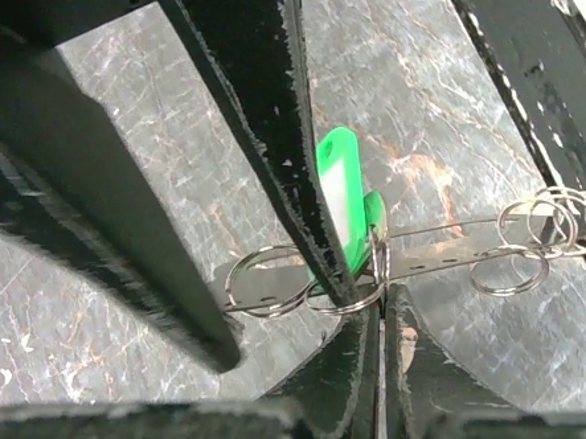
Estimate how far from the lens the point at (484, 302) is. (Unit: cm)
Around 25.7 centimetres
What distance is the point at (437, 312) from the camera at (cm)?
Around 26.7 centimetres
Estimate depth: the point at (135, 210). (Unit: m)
Around 0.112 metres
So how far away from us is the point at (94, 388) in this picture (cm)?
Around 35.9 centimetres
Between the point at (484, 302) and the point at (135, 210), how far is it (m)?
Around 0.191 metres
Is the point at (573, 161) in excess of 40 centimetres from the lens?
No
